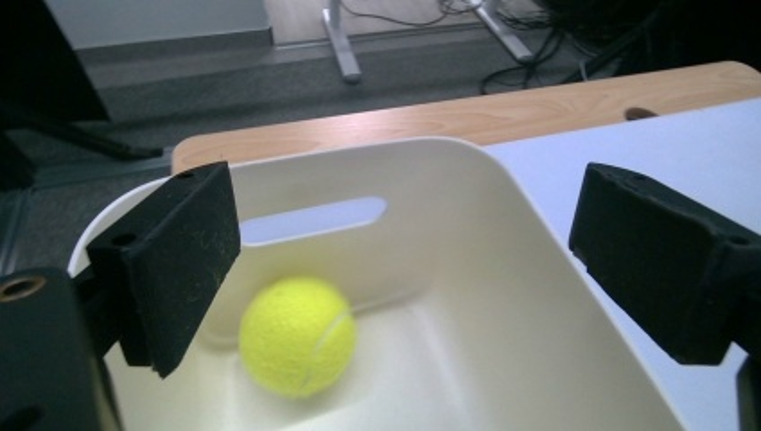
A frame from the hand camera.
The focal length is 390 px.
Let's figure out how wide the tennis ball located at x=297, y=334 is. (in inches)
~2.6 inches
